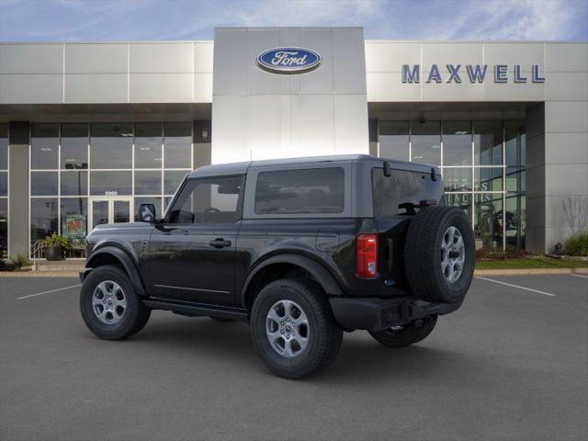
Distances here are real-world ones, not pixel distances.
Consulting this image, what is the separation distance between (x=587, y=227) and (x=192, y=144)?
1520 centimetres

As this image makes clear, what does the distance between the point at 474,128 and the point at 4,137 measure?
19.4 meters

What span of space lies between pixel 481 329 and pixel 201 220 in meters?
3.94

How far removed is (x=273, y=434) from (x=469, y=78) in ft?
58.5

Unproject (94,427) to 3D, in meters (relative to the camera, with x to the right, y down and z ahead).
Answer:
(-1.32, 1.37, 3.49)

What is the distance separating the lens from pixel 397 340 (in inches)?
224

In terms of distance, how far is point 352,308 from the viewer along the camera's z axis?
4.23 m

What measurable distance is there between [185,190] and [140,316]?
61.6 inches

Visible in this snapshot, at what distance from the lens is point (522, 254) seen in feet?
62.8

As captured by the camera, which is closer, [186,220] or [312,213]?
[312,213]

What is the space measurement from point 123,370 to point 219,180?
206 cm

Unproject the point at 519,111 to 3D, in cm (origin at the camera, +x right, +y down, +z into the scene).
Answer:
(885, -427, 2072)

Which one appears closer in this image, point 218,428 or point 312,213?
point 218,428

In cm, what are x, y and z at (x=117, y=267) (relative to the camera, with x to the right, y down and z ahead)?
(-208, 56, 623)

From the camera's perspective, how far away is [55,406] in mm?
3893

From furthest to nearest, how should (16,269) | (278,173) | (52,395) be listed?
(16,269)
(278,173)
(52,395)

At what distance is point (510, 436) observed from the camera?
11.0 ft

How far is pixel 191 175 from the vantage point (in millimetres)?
5656

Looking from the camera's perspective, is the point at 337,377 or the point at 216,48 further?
the point at 216,48

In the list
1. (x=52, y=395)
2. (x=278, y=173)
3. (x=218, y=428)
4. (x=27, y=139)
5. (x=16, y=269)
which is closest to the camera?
(x=218, y=428)

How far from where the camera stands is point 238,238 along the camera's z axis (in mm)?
5020

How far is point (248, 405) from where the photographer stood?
393 cm

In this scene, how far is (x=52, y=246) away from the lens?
64.6ft
